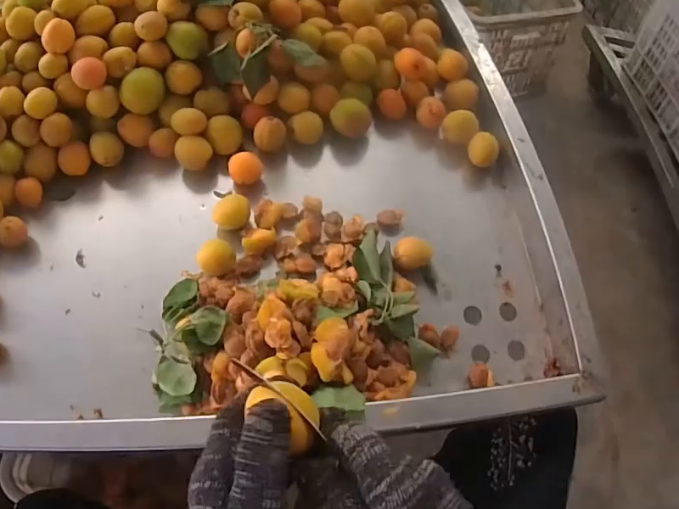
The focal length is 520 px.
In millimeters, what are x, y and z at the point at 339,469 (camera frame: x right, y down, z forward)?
(4, 111, 257)

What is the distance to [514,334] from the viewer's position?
496 millimetres

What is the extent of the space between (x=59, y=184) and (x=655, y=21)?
1150 millimetres

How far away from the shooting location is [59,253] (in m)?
0.49

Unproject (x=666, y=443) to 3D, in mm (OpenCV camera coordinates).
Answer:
(651, 321, 806)

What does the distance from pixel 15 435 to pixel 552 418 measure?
49.9 centimetres

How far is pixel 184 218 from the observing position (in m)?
0.52

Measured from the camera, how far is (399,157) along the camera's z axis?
61.2 cm

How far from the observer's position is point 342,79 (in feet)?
1.89

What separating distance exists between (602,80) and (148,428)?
3.906 ft

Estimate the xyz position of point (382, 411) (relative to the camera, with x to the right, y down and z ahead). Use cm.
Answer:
(3.7, 12.3, 40.5)

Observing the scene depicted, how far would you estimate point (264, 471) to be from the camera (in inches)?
9.26

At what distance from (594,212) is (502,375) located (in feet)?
2.34

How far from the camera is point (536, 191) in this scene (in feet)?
1.66

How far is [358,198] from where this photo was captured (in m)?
0.57

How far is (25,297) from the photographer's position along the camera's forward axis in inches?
18.31
